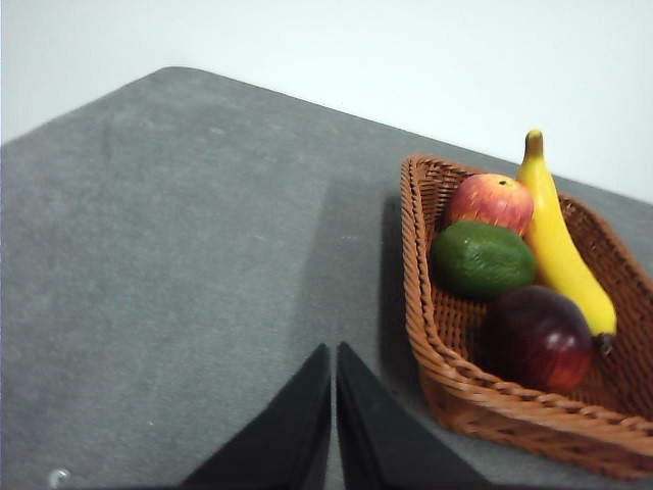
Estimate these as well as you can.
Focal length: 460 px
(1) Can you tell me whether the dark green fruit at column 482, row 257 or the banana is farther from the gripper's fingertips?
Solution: banana
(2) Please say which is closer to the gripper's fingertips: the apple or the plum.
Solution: plum
